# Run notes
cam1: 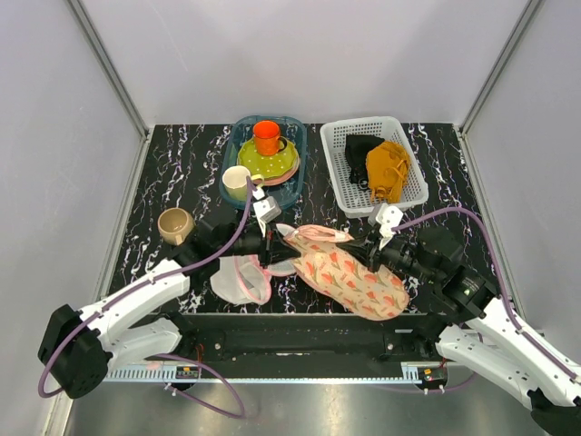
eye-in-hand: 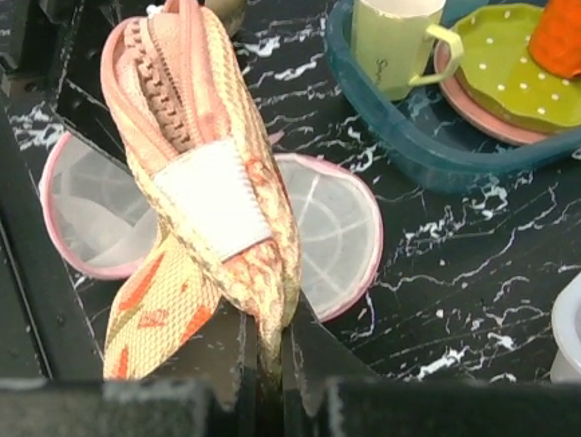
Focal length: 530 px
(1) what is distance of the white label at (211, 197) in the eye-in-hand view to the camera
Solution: 10.4cm.
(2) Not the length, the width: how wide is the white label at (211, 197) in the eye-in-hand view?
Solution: 1.6cm.
